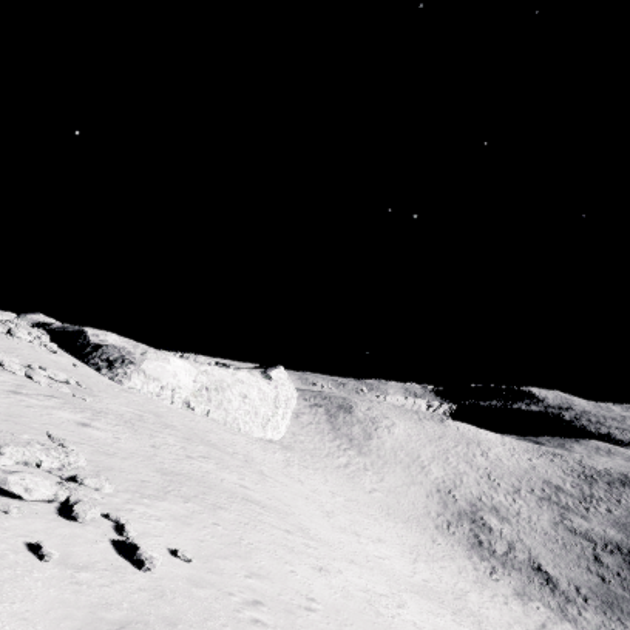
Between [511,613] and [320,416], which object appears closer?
[511,613]

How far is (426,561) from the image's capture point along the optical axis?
120 ft

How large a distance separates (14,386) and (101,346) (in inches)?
737

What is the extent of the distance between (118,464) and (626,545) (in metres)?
53.4

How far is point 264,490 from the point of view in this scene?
28774mm

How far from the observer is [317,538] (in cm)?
2414

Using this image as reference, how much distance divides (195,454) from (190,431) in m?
7.37

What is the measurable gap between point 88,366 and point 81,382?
26.3ft

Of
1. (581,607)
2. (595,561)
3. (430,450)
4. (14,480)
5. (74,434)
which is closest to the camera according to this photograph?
(14,480)

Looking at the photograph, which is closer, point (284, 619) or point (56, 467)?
point (284, 619)

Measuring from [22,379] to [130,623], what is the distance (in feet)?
66.8

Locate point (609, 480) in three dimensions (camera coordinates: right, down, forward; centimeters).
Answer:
(4718, 2681, 7063)

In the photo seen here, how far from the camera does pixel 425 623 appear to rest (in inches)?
801

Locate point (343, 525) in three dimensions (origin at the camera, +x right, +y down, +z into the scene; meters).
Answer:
(2.09, 14.74, 32.69)

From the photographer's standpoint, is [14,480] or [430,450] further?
[430,450]

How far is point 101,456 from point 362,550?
1597 cm

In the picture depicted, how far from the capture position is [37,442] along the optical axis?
680 inches

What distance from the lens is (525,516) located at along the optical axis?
173ft

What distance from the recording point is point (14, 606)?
9.26 m

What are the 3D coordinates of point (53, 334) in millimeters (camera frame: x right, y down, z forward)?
(-21458, 2167, 45324)

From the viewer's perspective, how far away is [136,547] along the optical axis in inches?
517

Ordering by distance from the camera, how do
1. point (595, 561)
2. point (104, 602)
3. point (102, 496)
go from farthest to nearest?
point (595, 561) → point (102, 496) → point (104, 602)

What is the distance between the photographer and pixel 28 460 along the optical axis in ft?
52.0
